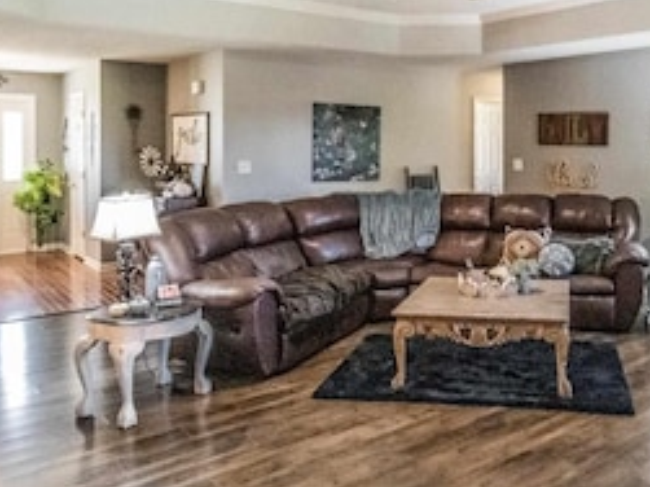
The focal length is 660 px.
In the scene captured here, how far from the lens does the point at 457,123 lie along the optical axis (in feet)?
26.5

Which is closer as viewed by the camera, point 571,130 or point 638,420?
point 638,420

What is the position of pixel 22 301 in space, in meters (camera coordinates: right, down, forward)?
(-2.60, 0.45, 6.96)

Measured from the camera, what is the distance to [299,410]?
3.93 m

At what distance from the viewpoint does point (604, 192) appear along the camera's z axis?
6.30 metres

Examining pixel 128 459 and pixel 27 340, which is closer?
pixel 128 459

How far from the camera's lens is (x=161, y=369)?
14.6ft

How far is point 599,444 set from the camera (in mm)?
3169

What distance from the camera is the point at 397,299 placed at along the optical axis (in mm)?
5634

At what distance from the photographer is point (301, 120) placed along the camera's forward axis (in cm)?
710

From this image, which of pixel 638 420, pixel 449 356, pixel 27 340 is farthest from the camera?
pixel 27 340

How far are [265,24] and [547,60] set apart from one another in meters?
2.98

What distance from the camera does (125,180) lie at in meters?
8.22

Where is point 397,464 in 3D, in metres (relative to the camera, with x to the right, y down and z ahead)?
(0.37, 0.99, 3.18)

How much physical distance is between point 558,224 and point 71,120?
650 cm

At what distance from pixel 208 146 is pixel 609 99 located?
4085mm

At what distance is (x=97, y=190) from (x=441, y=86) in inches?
160

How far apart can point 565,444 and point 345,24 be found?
177 inches

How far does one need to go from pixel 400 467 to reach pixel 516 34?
4.44 metres

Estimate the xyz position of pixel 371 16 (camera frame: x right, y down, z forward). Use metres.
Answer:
(0.49, -2.24, 6.37)

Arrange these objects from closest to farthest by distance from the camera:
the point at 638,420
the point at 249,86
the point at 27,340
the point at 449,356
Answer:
the point at 638,420, the point at 449,356, the point at 27,340, the point at 249,86

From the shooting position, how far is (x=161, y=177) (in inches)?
307

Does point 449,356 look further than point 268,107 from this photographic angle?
No
